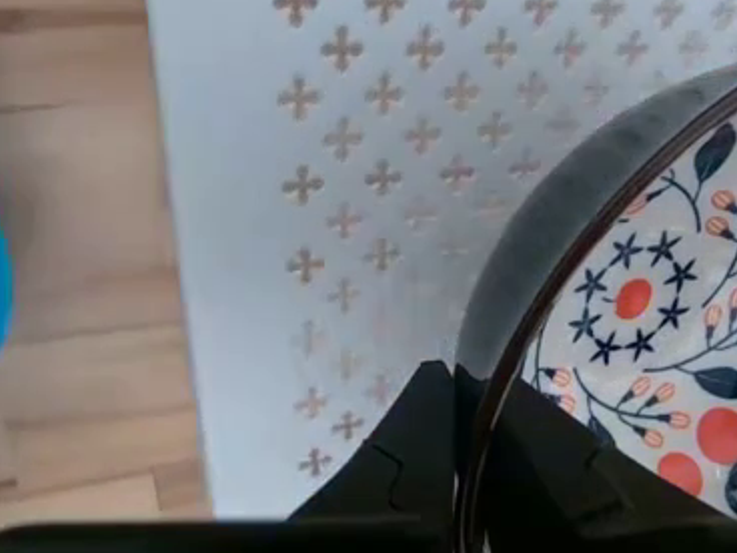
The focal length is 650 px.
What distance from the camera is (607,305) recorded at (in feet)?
0.438

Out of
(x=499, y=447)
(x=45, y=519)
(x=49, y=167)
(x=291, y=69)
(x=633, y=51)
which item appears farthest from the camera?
(x=45, y=519)

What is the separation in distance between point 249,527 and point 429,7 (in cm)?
10.6

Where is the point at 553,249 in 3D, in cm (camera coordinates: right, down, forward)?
(2.5, -0.4, 8.5)

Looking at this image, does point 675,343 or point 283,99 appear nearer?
point 283,99

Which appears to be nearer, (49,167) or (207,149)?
(207,149)

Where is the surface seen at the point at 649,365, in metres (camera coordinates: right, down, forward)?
(0.063, 0.020, 0.140)

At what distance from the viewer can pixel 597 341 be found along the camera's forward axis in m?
0.136

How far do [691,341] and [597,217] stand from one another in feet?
0.251

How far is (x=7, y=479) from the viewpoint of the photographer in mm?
273

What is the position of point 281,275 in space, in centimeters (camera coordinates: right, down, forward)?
(-1.7, 0.0, 12.9)

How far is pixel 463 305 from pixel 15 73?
17.2 cm

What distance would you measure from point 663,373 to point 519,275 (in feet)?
0.233

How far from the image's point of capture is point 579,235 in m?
0.081

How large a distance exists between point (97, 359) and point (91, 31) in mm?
124

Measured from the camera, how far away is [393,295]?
0.139 m

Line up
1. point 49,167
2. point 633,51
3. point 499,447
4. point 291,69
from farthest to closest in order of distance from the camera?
point 49,167, point 633,51, point 291,69, point 499,447

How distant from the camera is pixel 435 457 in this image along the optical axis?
7.1 centimetres

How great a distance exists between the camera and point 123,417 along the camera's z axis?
0.279 meters

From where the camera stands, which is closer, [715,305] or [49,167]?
[715,305]

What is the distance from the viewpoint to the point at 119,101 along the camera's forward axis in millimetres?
233

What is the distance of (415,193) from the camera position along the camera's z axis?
13.2cm

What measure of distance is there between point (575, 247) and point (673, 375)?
0.254ft
